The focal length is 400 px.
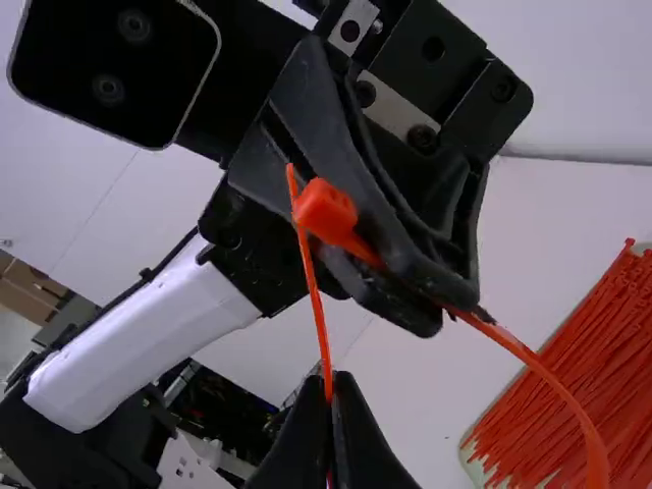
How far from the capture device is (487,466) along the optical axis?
0.495 m

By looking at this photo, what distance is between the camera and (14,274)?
8.055ft

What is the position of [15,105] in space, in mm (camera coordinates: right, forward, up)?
(-536, 681, 248)

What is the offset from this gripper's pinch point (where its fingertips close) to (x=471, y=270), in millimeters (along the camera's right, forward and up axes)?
(23, -30, 31)

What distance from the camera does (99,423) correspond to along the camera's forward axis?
30.3cm

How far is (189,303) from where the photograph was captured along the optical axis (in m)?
0.238

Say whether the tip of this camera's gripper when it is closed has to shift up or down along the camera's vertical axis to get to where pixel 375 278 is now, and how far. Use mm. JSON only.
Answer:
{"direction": "up", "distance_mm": 30}

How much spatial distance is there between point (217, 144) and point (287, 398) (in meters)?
0.875

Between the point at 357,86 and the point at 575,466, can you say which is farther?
the point at 575,466

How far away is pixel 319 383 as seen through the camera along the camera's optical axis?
8.5cm

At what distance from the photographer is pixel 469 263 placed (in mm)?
67

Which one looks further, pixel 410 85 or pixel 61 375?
pixel 61 375

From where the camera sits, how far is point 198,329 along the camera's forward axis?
24.8 cm

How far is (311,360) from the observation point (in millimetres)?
917

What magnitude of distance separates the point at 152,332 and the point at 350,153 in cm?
22.5

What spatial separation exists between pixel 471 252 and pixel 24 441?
0.330 m

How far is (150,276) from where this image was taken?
26.6 centimetres

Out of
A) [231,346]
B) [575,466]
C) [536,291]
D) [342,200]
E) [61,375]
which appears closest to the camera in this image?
[342,200]

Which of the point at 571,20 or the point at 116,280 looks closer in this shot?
the point at 571,20

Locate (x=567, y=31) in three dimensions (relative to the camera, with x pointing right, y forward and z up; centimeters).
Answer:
(30.9, 50.7, 28.0)

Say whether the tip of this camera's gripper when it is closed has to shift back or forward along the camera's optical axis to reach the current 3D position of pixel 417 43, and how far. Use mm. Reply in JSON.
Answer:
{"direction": "forward", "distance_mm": 21}

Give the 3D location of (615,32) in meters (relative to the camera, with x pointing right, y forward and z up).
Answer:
(0.337, 0.463, 0.254)

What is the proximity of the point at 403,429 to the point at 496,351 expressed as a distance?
0.196 m

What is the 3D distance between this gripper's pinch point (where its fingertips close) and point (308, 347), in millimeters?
836

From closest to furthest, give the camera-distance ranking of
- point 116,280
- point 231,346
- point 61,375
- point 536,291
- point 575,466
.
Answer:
1. point 61,375
2. point 575,466
3. point 536,291
4. point 116,280
5. point 231,346

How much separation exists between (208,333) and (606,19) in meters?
0.550

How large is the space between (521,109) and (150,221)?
768mm
